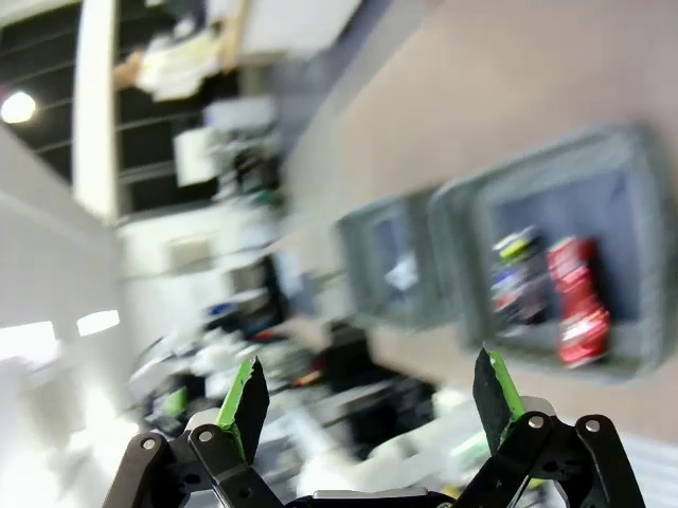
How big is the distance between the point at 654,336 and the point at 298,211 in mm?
4488

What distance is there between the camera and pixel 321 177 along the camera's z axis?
364.8cm

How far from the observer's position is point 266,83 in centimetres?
511.9

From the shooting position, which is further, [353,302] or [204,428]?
[353,302]

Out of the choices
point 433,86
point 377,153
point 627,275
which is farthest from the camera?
point 377,153

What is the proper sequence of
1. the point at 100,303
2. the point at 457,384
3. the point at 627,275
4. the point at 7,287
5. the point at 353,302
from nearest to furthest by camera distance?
the point at 627,275 < the point at 457,384 < the point at 353,302 < the point at 7,287 < the point at 100,303

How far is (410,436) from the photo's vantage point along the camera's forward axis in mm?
774

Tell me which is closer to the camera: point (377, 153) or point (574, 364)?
point (574, 364)

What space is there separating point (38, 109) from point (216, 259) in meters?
3.95

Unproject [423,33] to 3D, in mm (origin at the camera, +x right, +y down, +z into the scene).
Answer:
(138, -370, 535)

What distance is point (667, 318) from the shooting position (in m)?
0.24

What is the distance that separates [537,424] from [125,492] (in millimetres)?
113

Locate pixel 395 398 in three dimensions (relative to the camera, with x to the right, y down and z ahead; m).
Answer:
(0.445, 1.016, 2.805)

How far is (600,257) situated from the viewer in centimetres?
34.1

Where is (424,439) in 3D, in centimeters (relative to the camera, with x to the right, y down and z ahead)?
(18.7, 37.5, 75.9)

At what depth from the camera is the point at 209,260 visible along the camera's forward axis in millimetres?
5939

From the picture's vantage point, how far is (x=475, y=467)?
2.464 ft

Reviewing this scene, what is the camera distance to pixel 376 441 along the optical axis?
277.8cm

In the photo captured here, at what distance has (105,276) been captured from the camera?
14.295ft

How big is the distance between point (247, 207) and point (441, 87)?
19.343 ft

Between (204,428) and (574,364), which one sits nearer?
(204,428)

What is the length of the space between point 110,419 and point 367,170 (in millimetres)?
3809

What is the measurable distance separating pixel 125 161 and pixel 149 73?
330.8 cm
